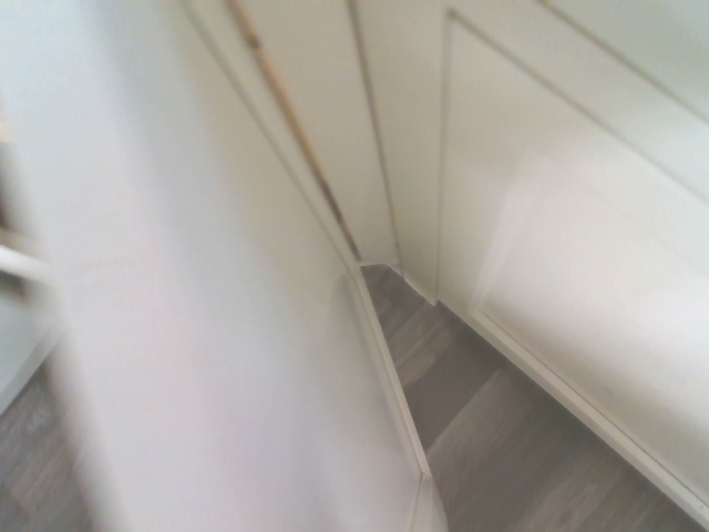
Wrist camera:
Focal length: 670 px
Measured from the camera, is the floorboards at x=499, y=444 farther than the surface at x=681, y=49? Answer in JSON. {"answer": true}
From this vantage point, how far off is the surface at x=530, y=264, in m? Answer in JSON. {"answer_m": 0.45}
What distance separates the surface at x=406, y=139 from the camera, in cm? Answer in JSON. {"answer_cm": 42}
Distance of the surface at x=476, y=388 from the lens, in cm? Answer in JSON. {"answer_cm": 86}
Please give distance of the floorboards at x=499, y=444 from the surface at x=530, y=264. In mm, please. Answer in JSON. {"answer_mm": 462}
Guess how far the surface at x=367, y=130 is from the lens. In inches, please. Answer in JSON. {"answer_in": 18}
